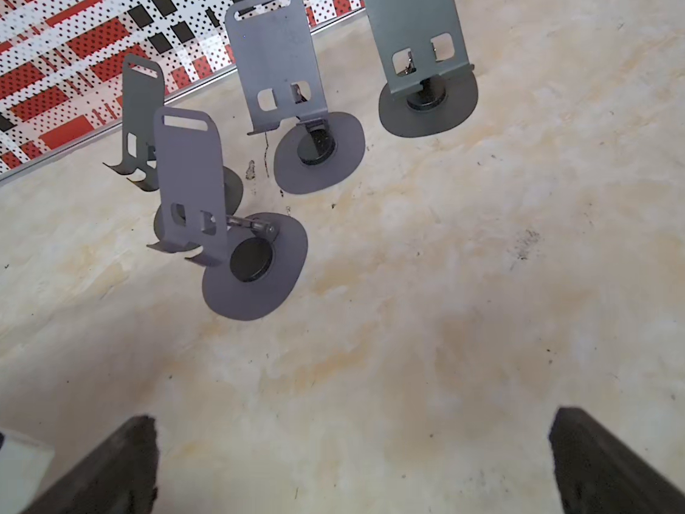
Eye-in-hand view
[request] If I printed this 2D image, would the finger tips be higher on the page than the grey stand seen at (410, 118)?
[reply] no
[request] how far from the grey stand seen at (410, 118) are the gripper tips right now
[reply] around 27 cm
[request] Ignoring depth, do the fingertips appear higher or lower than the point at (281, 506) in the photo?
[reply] higher
